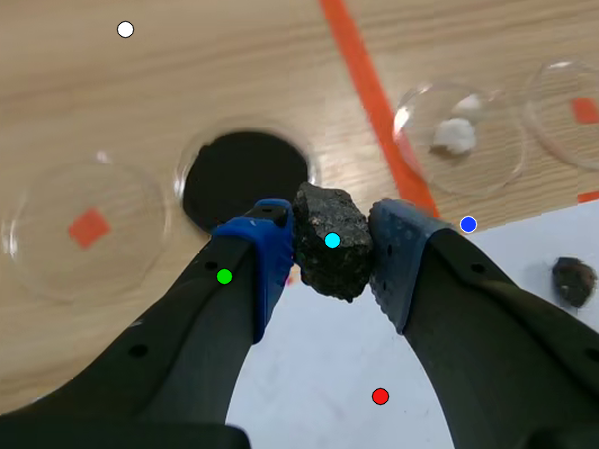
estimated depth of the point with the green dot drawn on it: 10.1 cm
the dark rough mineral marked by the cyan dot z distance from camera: 14.1 cm
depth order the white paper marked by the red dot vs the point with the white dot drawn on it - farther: The point with the white dot drawn on it
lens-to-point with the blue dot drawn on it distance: 27.8 cm
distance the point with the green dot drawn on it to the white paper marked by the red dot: 16.7 cm
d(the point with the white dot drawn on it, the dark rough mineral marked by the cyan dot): 27.1 cm
